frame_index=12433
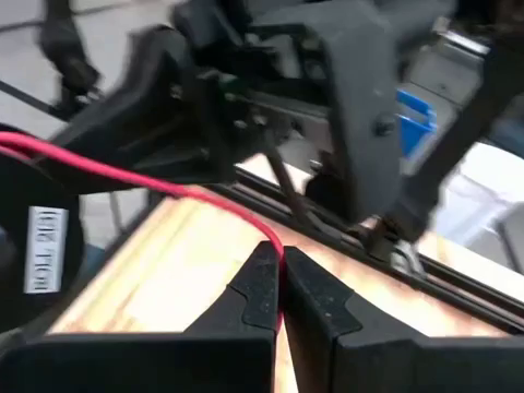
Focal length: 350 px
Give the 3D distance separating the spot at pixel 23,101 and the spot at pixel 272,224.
70.3 inches.

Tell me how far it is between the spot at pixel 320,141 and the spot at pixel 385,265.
22.4 inches.

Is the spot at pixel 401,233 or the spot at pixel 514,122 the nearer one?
The spot at pixel 401,233.

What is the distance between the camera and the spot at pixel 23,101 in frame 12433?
69.4 inches.

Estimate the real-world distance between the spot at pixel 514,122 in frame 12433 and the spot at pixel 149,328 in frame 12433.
112.2 inches.

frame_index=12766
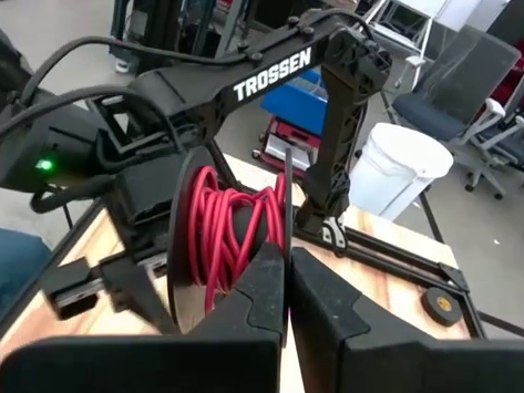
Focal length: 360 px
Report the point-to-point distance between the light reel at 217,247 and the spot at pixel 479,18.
193.3 inches.

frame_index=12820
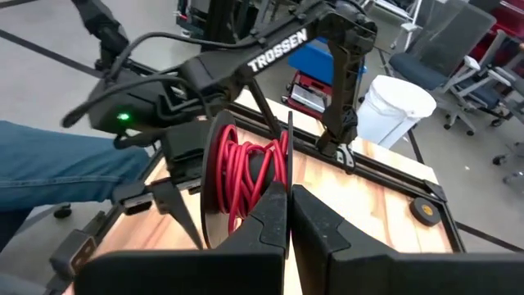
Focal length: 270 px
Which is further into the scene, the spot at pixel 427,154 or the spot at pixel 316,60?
The spot at pixel 427,154.

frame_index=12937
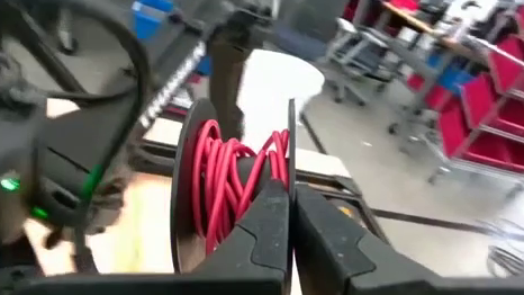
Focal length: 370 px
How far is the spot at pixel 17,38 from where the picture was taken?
18.1 inches.

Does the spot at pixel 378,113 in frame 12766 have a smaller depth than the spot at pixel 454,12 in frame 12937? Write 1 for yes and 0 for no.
0

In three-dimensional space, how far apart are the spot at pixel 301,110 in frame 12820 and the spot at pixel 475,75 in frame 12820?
90.0 inches.

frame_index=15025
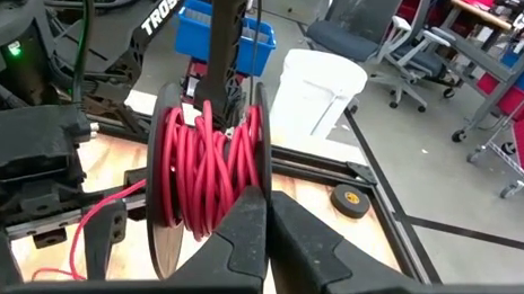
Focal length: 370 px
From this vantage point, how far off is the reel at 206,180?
4.4 inches.

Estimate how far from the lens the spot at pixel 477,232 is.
91.7 inches.

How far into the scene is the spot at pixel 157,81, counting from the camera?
93.5 inches.

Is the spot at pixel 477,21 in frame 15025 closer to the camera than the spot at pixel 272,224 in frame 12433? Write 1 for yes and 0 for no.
0

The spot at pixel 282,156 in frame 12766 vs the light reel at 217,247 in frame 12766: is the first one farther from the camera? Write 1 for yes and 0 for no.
1

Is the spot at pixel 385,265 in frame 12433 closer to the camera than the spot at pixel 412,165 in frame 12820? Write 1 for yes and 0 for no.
1

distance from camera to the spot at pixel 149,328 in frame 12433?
16.2 inches.

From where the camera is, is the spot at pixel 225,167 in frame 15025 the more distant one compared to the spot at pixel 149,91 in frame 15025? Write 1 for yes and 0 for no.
0

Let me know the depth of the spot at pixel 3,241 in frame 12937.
6.6 inches.

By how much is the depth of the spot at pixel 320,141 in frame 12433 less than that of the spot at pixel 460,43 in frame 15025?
133.1 inches.

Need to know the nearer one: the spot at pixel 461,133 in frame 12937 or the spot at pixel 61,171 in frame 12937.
The spot at pixel 61,171 in frame 12937.

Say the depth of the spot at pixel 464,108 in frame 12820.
135.2 inches.

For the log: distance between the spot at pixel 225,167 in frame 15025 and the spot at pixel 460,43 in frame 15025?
154.9 inches.

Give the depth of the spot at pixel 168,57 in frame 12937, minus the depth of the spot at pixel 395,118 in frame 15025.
-120.3 inches.

